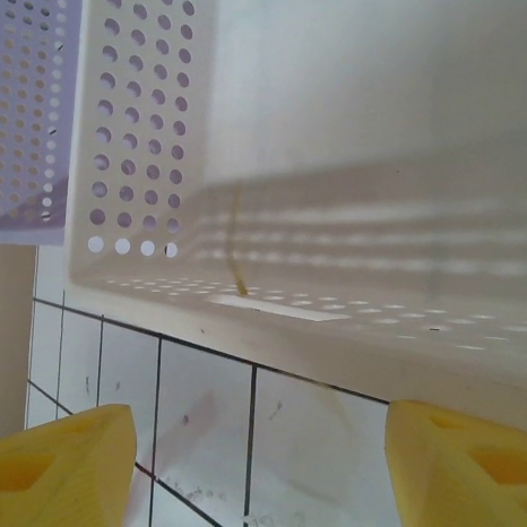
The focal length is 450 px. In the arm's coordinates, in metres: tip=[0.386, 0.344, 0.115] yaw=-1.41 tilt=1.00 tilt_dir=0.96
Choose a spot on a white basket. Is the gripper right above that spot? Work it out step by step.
White basket: pixel (392, 150)
Going straight down, the gripper lands at: (471, 383)
Error right in the picture ≈ -0.020 m
Error up in the picture ≈ 0.091 m
Picture right, in the arm's axes = (cos(yaw), sin(yaw)) = (cos(-1.41), sin(-1.41)) = (0.160, -0.987)
Picture up, in the arm's axes = (-sin(yaw), cos(yaw)) = (0.987, 0.160)
Move = error right × picture right + error up × picture up = -0.020 × (0.160, -0.987) + 0.091 × (0.987, 0.160) = (0.087, 0.034) m
Target = tip + move = (0.386, 0.344) + (0.087, 0.034) = (0.473, 0.378) m
Length of the move = √(0.087² + 0.034²) = 0.093 m
Lined up (within 0.02 m)? 0.093 ≥ 0.02, so no
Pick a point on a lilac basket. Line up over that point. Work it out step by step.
Lilac basket: pixel (45, 29)
Going straight down, the gripper lands at: (471, 383)
Error right in the picture ≈ -0.307 m
Error up in the picture ≈ 0.285 m
Picture right, in the arm's axes = (cos(yaw), sin(yaw)) = (cos(-1.41), sin(-1.41)) = (0.160, -0.987)
Picture up, in the arm's axes = (-sin(yaw), cos(yaw)) = (0.987, 0.160)
Move = error right × picture right + error up × picture up = -0.307 × (0.160, -0.987) + 0.285 × (0.987, 0.160) = (0.232, 0.349) m
Target = tip + move = (0.386, 0.344) + (0.232, 0.349) = (0.618, 0.693) m
Length of the move = √(0.232² + 0.349²) = 0.419 m
Lined up before the move (within 0.02 m)? 0.419 ≥ 0.02, so no
